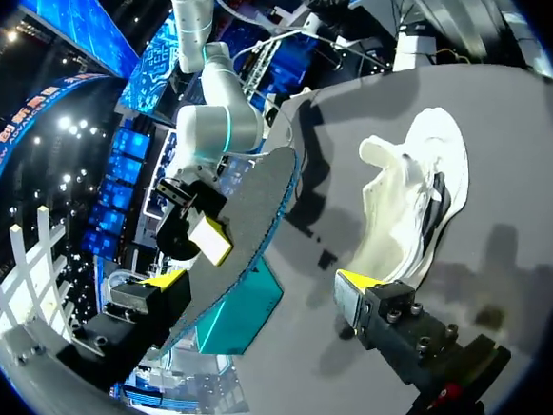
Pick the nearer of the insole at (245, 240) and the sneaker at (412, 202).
insole
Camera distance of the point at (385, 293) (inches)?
2.6
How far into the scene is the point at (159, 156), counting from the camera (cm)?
514.0
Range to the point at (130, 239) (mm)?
5185
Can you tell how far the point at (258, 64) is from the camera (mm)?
2112
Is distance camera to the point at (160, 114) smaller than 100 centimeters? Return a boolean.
False
